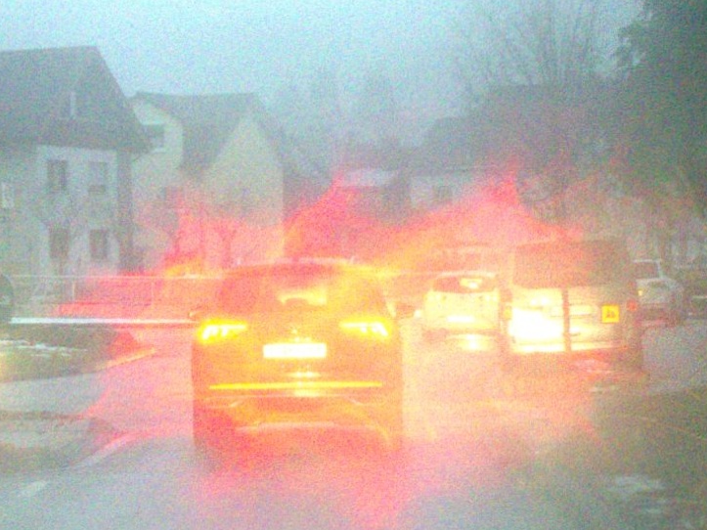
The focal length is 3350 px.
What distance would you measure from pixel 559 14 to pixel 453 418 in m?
13.4

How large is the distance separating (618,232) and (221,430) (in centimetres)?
1673

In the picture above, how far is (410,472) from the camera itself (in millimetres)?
27684

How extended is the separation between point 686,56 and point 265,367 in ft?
41.0

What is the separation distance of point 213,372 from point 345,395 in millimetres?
1109

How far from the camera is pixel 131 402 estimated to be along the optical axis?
32.1 m

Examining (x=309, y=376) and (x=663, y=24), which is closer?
(x=309, y=376)

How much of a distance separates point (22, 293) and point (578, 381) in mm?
9102

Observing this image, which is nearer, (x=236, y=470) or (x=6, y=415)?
(x=236, y=470)

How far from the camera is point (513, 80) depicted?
4055 cm

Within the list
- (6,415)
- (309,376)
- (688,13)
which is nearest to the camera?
(309,376)

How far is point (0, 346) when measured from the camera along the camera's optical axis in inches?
1275

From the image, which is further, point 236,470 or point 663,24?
point 663,24

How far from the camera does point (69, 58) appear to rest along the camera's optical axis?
1027 inches

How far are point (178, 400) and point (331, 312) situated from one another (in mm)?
1447

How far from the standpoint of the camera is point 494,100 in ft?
134

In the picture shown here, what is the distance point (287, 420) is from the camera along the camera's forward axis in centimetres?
2758

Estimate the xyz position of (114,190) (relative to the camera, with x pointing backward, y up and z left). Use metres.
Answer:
(-26.16, 0.58, 1.87)

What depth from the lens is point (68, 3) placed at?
26113 mm

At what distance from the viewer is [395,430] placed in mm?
27652

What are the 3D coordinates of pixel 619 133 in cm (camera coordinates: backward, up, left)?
(-3958, 154, -313)

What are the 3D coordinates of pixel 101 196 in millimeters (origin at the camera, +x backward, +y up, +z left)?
(-26029, 536, 1960)

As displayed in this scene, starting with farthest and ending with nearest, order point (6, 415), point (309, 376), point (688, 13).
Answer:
point (688, 13) → point (6, 415) → point (309, 376)
